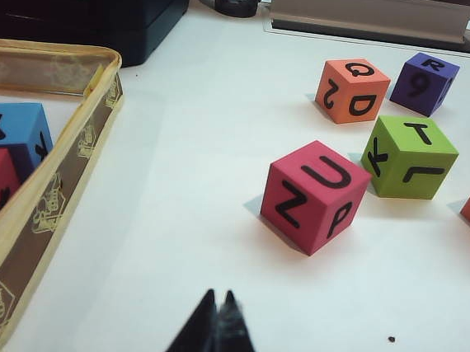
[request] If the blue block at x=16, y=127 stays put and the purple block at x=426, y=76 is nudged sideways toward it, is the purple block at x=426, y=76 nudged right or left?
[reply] left
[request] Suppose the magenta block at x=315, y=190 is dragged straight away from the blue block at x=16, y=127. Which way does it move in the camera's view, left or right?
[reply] right
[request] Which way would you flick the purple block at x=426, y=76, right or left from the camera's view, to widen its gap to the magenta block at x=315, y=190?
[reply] right
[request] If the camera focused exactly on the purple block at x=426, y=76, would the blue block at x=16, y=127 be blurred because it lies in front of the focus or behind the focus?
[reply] in front of the focus
